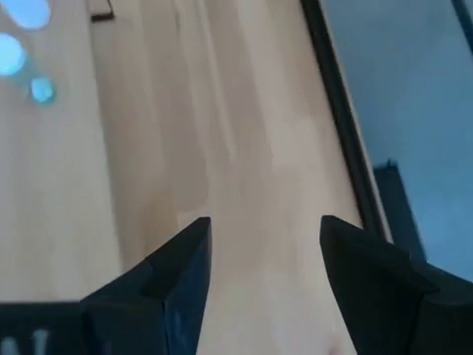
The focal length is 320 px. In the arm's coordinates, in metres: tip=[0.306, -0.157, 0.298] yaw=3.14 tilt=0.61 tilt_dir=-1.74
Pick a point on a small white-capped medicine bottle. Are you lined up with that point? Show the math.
Small white-capped medicine bottle: pixel (4, 59)
Going straight down, the gripper lands at: (217, 249)
Offset right in the picture: about -0.156 m
Offset up in the picture: about 0.117 m
Picture right, in the arm's axes = (cos(yaw), sin(yaw)) = (cos(3.14), sin(3.14)) = (-1.000, 0.002)
Picture up, in the arm's axes = (-sin(yaw), cos(yaw)) = (-0.002, -1.000)
Move = offset right * picture right + offset up * picture up = -0.156 * (-1.000, 0.002) + 0.117 * (-0.002, -1.000) = (0.156, -0.117) m
Target = tip + move = (0.306, -0.157) + (0.156, -0.117) = (0.462, -0.274) m
Distance to move = sqrt(0.156^2 + (-0.117)^2) = 0.195 m
Lined up (within 0.02 m)? 0.195 >= 0.02, so no
